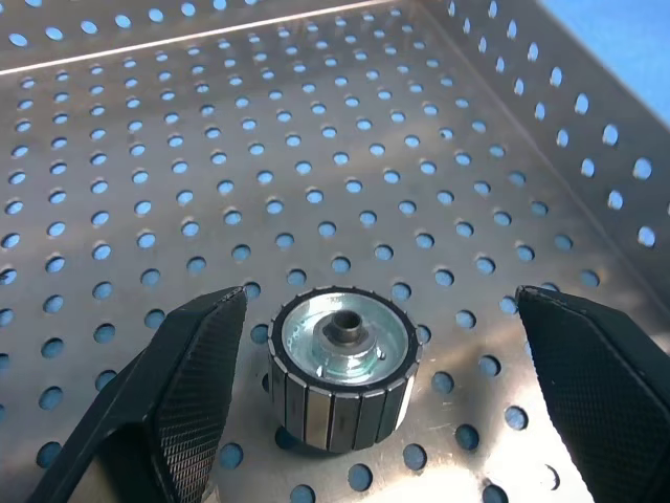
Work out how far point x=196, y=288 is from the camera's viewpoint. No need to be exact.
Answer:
5 inches
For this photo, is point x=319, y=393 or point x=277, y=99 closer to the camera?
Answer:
point x=319, y=393
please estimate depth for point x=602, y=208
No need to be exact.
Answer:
6 inches
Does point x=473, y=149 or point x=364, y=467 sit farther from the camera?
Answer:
point x=473, y=149
